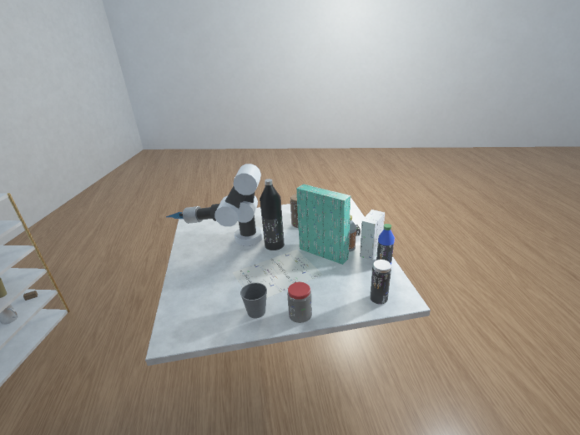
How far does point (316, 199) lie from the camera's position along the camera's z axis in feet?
4.43

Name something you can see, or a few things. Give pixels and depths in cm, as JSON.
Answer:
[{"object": "box", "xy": [370, 234], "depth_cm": 137.4}, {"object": "bottle", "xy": [271, 217], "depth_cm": 145.3}]

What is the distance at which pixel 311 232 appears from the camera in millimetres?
1442

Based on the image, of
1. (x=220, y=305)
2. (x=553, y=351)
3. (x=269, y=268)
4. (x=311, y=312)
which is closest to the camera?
(x=311, y=312)

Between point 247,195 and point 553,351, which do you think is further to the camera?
point 553,351

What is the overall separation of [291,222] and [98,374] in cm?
124.7

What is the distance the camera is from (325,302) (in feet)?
4.03

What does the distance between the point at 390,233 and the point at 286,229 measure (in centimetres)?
53.9

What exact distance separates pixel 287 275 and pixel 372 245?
36.1 centimetres

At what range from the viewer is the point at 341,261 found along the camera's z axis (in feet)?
4.63

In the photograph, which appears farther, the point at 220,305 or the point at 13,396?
the point at 13,396

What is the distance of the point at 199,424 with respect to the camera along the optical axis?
5.034ft

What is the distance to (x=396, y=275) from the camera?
133.2cm

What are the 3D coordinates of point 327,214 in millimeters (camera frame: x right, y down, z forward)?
(145, -9, 1351)

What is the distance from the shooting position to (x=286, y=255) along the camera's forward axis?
4.912 ft

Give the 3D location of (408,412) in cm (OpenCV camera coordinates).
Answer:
(52.4, 86.2, 151.0)

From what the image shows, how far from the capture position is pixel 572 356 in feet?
5.55

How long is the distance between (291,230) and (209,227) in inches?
16.09
